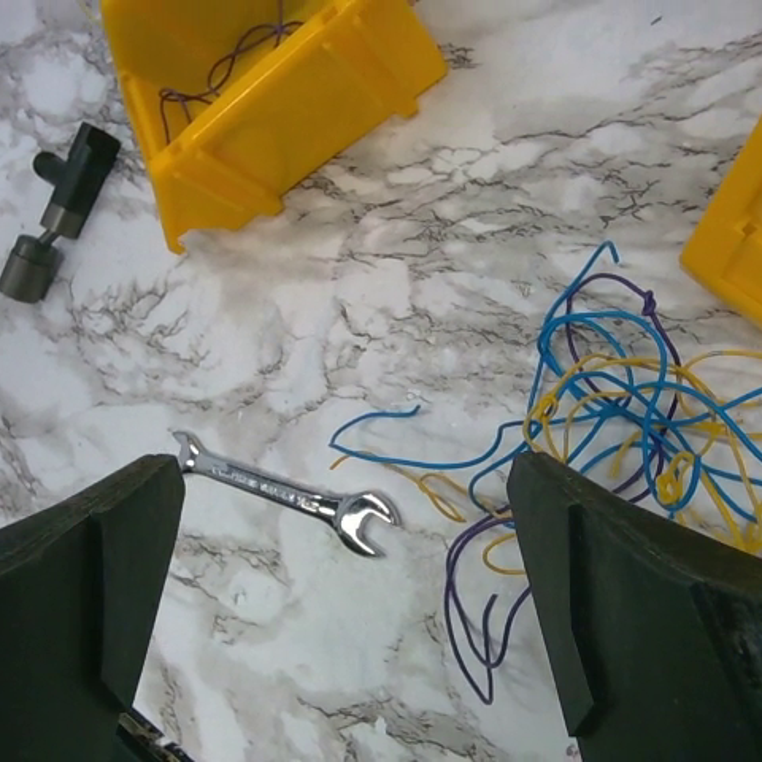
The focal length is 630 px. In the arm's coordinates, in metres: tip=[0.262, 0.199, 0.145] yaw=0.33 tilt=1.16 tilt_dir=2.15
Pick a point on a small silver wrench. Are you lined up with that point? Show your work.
Small silver wrench: at (345, 511)
Spot straight below the gripper: (507, 489)
Offset right in the picture: about -0.077 m
Offset up in the picture: about -0.008 m
Picture right, in the arm's axes = (cos(yaw), sin(yaw)) = (cos(0.33), sin(0.33)) = (0.946, 0.324)
Picture up, in the arm's axes = (-sin(yaw), cos(yaw)) = (-0.324, 0.946)
Move = offset right * picture right + offset up * picture up = -0.077 * (0.946, 0.324) + (-0.008) * (-0.324, 0.946) = (-0.070, -0.033) m
Target = tip + move = (0.262, 0.199) + (-0.070, -0.033) = (0.192, 0.166) m
Length of the move = sqrt((-0.070)^2 + (-0.033)^2) = 0.077 m
Lined up (within 0.02 m)? 0.077 >= 0.02, so no
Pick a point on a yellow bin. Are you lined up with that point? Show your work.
Yellow bin: at (356, 62)
Spot straight below the gripper: (507, 489)
Offset right in the picture: about -0.036 m
Offset up in the picture: about 0.179 m
Picture right, in the arm's axes = (cos(yaw), sin(yaw)) = (cos(0.33), sin(0.33)) = (0.946, 0.324)
Picture up, in the arm's axes = (-sin(yaw), cos(yaw)) = (-0.324, 0.946)
Move = offset right * picture right + offset up * picture up = -0.036 * (0.946, 0.324) + 0.179 * (-0.324, 0.946) = (-0.092, 0.158) m
Target = tip + move = (0.262, 0.199) + (-0.092, 0.158) = (0.170, 0.357) m
Length of the move = sqrt((-0.092)^2 + 0.158^2) = 0.183 m
Lined up (within 0.02 m)? 0.183 >= 0.02, so no
